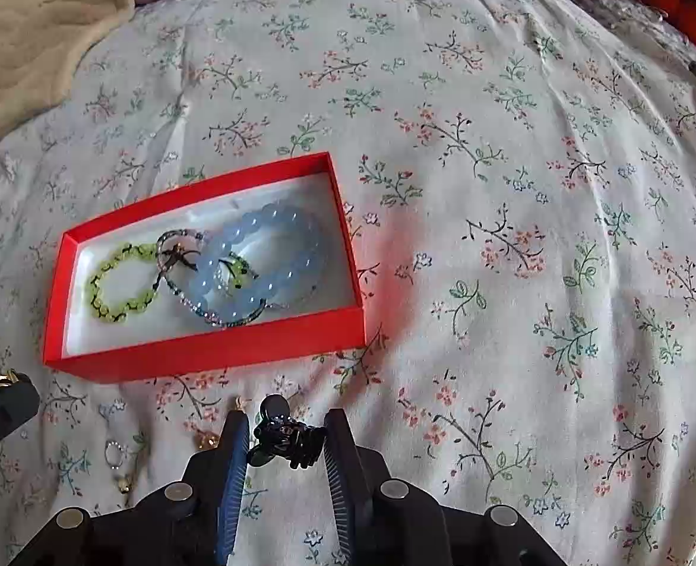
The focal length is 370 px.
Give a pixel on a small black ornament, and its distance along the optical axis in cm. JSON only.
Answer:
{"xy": [284, 441], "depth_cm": 11.2}

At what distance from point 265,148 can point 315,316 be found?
174mm

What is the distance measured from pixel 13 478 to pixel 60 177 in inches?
12.04

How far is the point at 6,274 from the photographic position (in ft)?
0.85

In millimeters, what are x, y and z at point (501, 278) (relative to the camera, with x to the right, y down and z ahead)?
(93, -5, 207)

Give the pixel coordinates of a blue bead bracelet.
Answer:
(263, 266)

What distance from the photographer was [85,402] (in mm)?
194

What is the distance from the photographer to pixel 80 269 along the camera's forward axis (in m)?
0.20

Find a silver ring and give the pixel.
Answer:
(114,452)

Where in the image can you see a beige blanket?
(2, 28)

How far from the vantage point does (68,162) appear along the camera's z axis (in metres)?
0.30

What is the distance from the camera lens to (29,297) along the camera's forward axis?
23.6cm

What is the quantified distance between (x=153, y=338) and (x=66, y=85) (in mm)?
437

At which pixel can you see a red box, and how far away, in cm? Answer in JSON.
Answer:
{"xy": [204, 353], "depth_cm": 17.2}

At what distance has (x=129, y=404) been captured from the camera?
0.20m

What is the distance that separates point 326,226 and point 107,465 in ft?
0.68

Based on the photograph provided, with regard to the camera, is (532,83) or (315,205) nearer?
(315,205)

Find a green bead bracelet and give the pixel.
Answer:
(120, 287)

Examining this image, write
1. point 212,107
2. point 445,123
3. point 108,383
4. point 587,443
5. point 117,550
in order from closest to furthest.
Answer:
point 117,550 → point 587,443 → point 108,383 → point 445,123 → point 212,107

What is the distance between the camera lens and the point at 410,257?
0.22 m

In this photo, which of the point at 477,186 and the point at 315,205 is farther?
the point at 477,186

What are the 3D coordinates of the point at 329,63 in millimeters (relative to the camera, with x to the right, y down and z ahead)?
(-8, -204, 296)

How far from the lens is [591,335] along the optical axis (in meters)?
0.19
